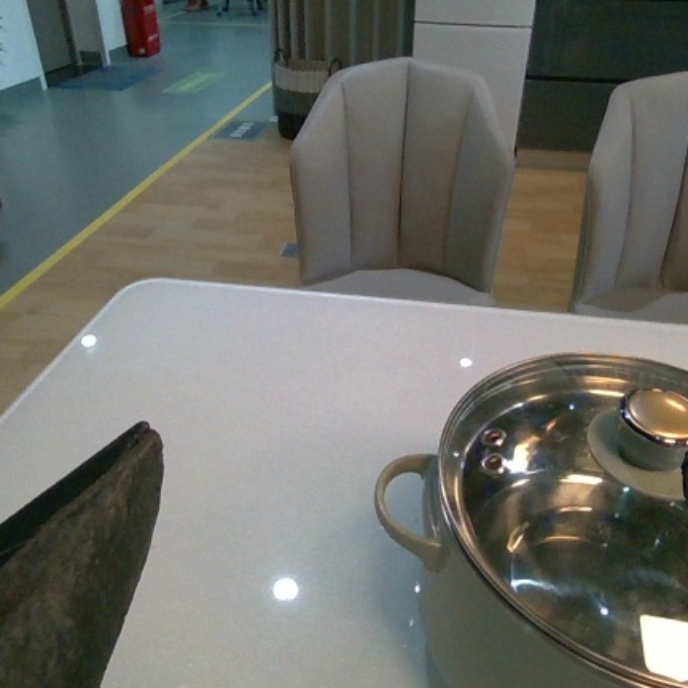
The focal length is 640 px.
(1) What's the left/right, up/down, in/out move that gets the jaws onto the pot at (491, 623)? (Unit: meters) Roughly is fine.
Solution: right: 0.06 m, down: 0.22 m and forward: 0.12 m
